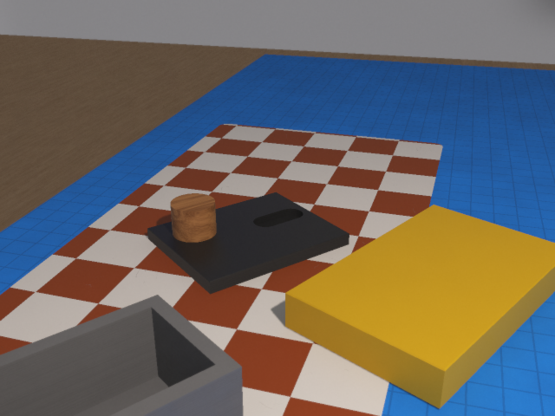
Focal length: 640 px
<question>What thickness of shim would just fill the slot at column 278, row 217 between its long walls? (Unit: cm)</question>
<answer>2.1</answer>
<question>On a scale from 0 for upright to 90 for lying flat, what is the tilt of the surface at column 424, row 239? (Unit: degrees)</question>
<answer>90</answer>
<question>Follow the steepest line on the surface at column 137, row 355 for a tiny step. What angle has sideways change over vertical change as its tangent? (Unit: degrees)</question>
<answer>0</answer>
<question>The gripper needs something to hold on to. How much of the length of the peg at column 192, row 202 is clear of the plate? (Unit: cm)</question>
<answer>2.7</answer>
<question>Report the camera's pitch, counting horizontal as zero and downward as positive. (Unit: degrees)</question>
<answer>25</answer>
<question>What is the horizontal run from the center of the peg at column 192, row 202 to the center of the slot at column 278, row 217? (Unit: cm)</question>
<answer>7.5</answer>
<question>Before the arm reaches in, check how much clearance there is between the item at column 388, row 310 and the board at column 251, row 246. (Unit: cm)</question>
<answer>3.9</answer>
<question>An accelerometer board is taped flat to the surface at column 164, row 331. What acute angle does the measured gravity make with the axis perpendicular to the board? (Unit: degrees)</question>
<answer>90</answer>
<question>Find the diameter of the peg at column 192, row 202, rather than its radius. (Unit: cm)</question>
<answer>3.6</answer>
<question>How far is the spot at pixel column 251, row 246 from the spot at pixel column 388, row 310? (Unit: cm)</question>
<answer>14.7</answer>
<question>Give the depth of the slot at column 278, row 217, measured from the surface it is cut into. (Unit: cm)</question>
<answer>0.7</answer>
